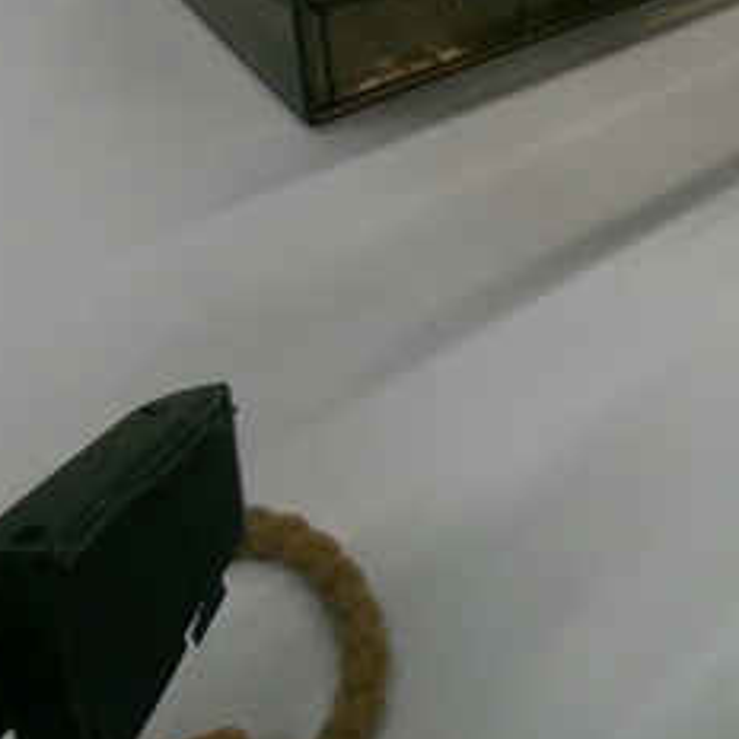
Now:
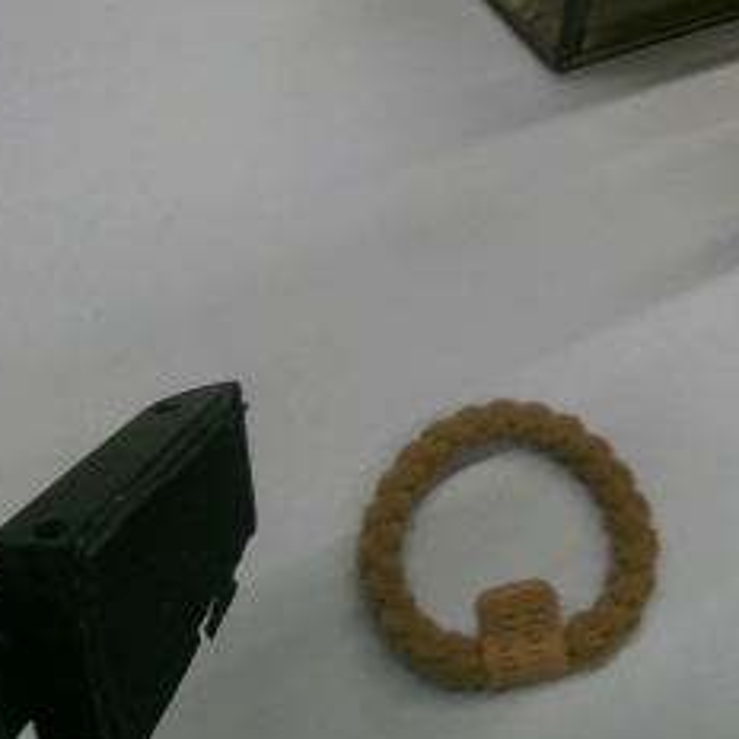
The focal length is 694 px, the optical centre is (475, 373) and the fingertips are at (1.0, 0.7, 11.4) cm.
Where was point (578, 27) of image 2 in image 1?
[320, 78]
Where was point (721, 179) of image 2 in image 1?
[488, 222]
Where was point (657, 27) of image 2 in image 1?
[418, 69]
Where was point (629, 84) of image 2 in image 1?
[390, 131]
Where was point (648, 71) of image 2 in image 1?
[411, 116]
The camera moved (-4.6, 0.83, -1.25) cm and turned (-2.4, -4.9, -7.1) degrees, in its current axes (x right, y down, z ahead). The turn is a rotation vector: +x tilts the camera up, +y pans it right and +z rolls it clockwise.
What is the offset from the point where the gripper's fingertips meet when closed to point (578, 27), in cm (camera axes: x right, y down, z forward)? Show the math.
Same point in image 1: (320, 78)
Lens distortion: small
Without the rotation = (320, 78) rotated by (2.4, 4.9, 7.1) degrees = (418, 34)
Shift in x = 418 − 578 = -160 px
Pixels from centre = 418 − 475 = -57 px
Depth = (focal length × move right − pixels from centre × move ahead) ÷ shift = (694 × (-4.6) − (-57) × (-1.25)) ÷ (-160) = (-3192.4 − 71.25) ÷ (-160) = -3263.65 ÷ (-160) = 20.4 cm
Right of the camera = (x − centre x) × depth ÷ focal length = (578 − 475) × 20.4 ÷ 694 = 3.0 cm
Down from the camera = (y − centre y) × depth ÷ focal length = (27 − 373) × 20.4 ÷ 694 = -10.2 cm
From the fingertips = (right, down, depth) − fingertips = (3.0, -10.2, 20.4) − (1.0, 0.7, 11.4) = (2.0, -10.9, 9.0) cm
Between the fingers? no
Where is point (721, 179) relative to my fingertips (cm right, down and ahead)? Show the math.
Same point in image 1: (488, 222)
Lens distortion: small
Without the rotation = (488, 222) rotated by (2.4, 4.9, 7.1) degrees = (569, 197)
Shift in x = 569 − 721 = -152 px
Pixels from centre = 569 − 475 = 94 px
Depth = (focal length × move right − pixels from centre × move ahead) ÷ shift = (694 × (-4.6) − 94 × (-1.25)) ÷ (-152) = (-3192.4 − (-117.5)) ÷ (-152) = -3074.9 ÷ (-152) = 20.2 cm
Right of the camera = (x − centre x) × depth ÷ focal length = (721 − 475) × 20.2 ÷ 694 = 7.2 cm
Down from the camera = (y − centre y) × depth ÷ focal length = (179 − 373) × 20.2 ÷ 694 = -5.6 cm
From the fingertips = (right, down, depth) − fingertips = (7.2, -5.6, 20.2) − (1.0, 0.7, 11.4) = (6.2, -6.3, 8.8) cm
Between the fingers? no
